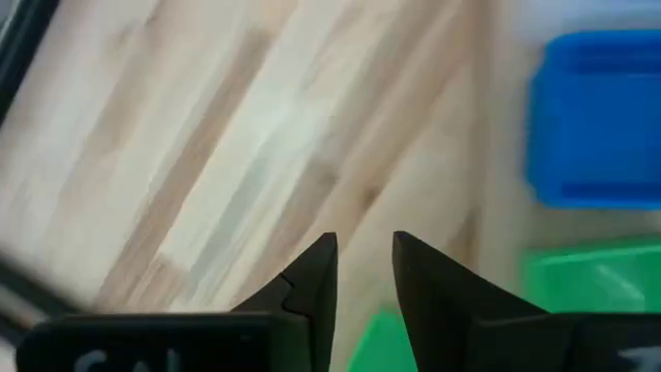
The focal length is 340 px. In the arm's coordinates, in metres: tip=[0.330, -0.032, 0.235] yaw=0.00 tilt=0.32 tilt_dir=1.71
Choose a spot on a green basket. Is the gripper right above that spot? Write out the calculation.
Green basket: at (600, 277)
Going straight down, the gripper lands at: (355, 200)
Gap right in the image ≈ 0.221 m
Gap up in the image ≈ -0.066 m
Image right, in the arm's axes = (cos(yaw), sin(yaw)) = (cos(0.00), sin(0.00)) = (1.000, 0.000)
Image up, in the arm's axes = (-sin(yaw), cos(yaw)) = (0.000, 1.000)
Move = gap right * image right + gap up * image up = 0.221 * (1.000, 0.000) + (-0.066) * (0.000, 1.000) = (0.221, -0.066) m
Goal = tip + move = (0.330, -0.032) + (0.221, -0.066) = (0.551, -0.098) m
Distance to move = sqrt(0.221^2 + (-0.066)^2) = 0.231 m
Lined up (within 0.02 m)? 0.231 >= 0.02, so no
